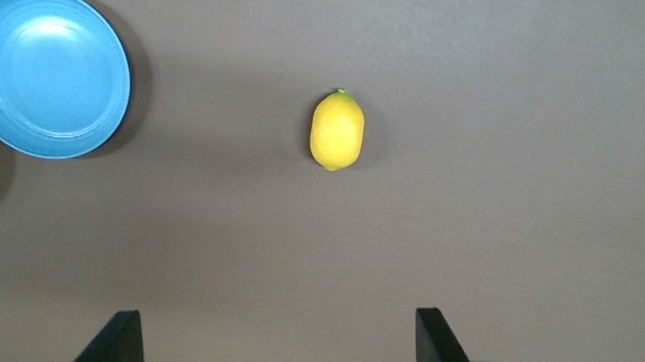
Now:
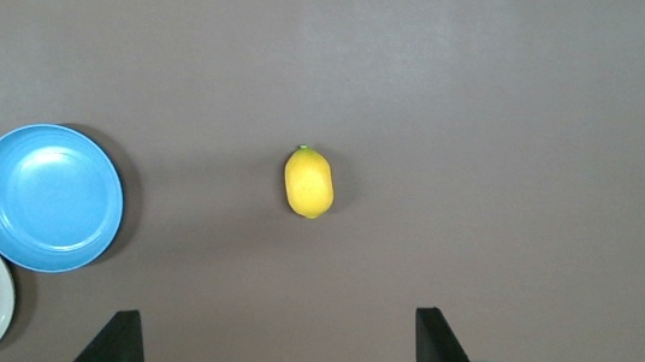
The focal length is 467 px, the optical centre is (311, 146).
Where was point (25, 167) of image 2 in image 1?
[26, 33]
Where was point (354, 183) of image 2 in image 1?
[383, 143]
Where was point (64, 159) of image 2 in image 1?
[71, 35]
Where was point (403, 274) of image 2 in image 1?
[405, 249]
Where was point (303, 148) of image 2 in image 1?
[341, 93]
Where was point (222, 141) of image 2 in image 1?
[252, 61]
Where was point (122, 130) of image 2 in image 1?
[143, 19]
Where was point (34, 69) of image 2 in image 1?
out of view
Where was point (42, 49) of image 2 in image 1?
out of view
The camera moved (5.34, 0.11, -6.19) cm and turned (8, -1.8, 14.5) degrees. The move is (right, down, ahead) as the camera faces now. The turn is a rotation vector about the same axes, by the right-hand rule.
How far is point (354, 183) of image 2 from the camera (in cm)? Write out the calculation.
In image 1: (383, 143)
Lens distortion: small
Without the rotation = (383, 143) rotated by (-8, 1.8, -14.5) degrees = (404, 188)
Shift in x = 404 − 354 = 50 px
Pixels from centre = 404 − 311 = 93 px
Depth = (focal length × move right − pixels from centre × move ahead) ÷ shift = (467 × 5.34 − 93 × (-6.19)) ÷ 50 = (2493.78 − (-575.67)) ÷ 50 = 3069.45 ÷ 50 = 61.4 cm
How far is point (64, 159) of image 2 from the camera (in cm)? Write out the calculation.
In image 1: (71, 35)
Lens distortion: small
Without the rotation = (71, 35) rotated by (-8, 1.8, -14.5) degrees = (81, 162)
Shift in x = 81 − 64 = 17 px
Pixels from centre = 81 − 311 = -230 px
Depth = (focal length × move right − pixels from centre × move ahead) ÷ shift = (467 × 5.34 − (-230) × (-6.19)) ÷ 17 = (2493.78 − 1423.7) ÷ 17 = 1070.08 ÷ 17 = 62.9 cm
